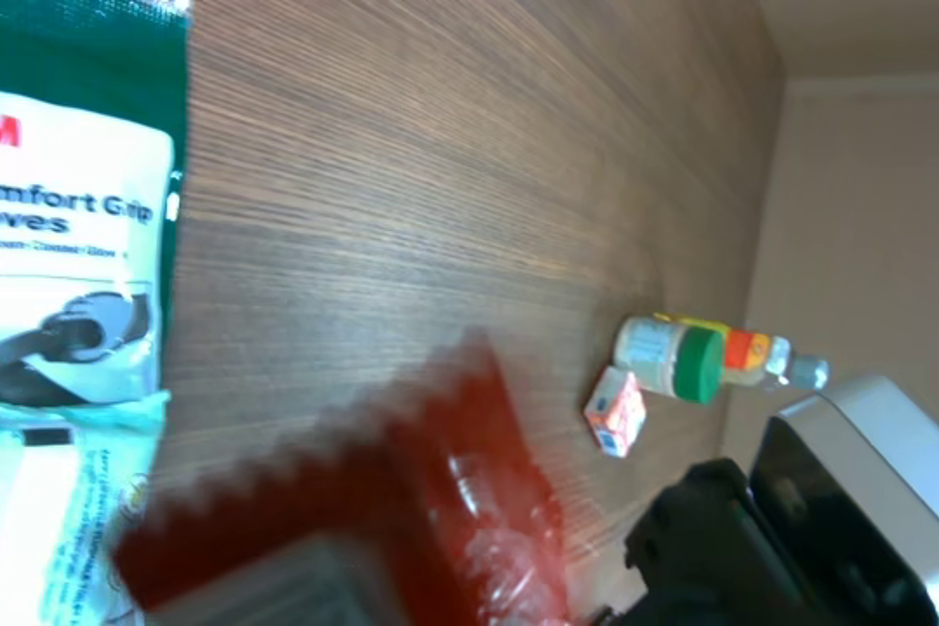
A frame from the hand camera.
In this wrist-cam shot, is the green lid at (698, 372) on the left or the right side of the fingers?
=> That's right.
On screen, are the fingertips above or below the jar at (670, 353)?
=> In the shot, the fingertips are below the jar at (670, 353).
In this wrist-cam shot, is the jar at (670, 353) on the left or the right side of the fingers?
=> That's right.
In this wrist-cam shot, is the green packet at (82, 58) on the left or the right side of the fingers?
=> That's left.
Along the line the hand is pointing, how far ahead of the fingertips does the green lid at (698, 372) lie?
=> It's 33 cm.
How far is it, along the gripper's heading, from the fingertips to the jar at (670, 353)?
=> Approx. 34 cm.
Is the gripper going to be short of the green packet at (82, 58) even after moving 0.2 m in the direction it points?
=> No
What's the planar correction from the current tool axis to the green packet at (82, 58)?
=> It's 13 cm left and 7 cm up.
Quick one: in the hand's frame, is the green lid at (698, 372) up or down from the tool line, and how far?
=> You'd move 18 cm down.
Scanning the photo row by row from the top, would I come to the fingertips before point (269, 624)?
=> Yes.
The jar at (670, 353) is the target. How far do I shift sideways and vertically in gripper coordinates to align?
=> It's 11 cm right and 17 cm down in the gripper's frame.
